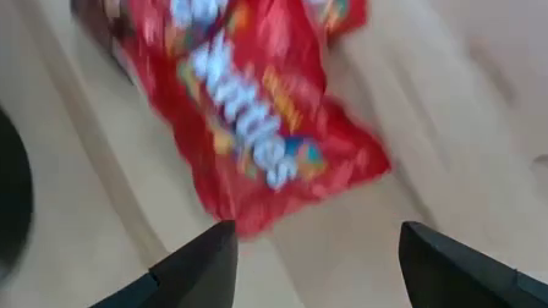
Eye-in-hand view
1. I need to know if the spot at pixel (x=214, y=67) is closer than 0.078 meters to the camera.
No
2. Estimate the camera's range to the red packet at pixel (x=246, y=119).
Roughly 0.127 meters
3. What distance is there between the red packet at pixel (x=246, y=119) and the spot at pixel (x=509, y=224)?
Roughly 0.091 meters
